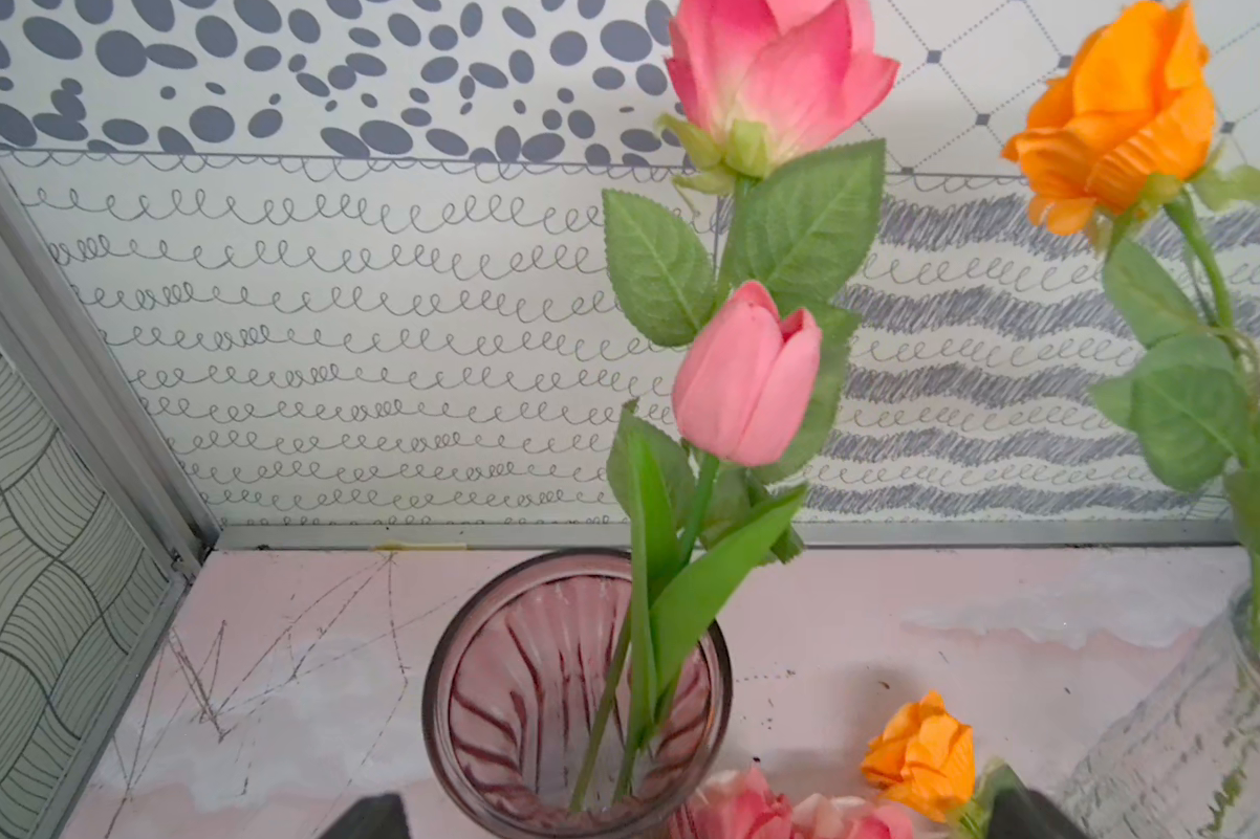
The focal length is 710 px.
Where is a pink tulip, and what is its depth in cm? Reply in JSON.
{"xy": [756, 357], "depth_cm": 18.6}
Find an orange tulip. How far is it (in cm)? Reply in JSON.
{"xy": [1120, 122], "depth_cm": 22.2}
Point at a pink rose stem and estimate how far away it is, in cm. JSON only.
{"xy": [616, 663], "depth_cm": 25.4}
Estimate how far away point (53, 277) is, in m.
0.401
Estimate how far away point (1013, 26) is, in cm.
34.8
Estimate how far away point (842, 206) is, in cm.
21.4
